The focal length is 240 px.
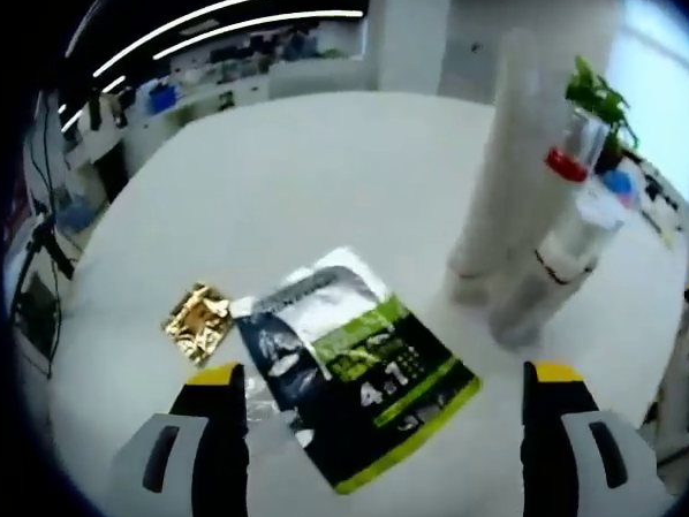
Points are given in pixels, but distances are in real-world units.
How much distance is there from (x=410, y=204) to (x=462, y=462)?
257mm

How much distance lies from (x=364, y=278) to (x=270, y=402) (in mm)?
122

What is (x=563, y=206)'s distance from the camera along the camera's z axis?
10.7 cm

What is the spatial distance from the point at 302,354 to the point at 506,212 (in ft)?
0.51

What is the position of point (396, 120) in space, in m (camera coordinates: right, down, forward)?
(0.117, -0.334, 0.512)

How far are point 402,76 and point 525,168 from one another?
2.67 meters

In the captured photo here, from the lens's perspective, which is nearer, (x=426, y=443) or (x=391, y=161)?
(x=426, y=443)

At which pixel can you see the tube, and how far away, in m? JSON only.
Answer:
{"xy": [508, 174], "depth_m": 0.098}

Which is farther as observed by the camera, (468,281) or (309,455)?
(468,281)

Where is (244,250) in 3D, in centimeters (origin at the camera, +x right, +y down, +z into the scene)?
(-9.9, -0.8, 22.8)

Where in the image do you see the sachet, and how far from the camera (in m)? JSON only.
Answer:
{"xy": [353, 364], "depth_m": 0.149}

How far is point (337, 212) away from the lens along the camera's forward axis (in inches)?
10.33

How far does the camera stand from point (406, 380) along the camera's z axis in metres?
0.14

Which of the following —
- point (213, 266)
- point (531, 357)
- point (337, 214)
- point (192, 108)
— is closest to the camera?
point (531, 357)

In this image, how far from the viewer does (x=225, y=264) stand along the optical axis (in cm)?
21.7

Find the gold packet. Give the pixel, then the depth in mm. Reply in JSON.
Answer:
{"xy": [197, 320], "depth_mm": 176}

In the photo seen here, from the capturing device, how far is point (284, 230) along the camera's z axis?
0.25 meters

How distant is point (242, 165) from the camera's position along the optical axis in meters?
0.36

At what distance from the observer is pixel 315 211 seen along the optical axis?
0.867ft

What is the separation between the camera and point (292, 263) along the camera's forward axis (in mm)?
216
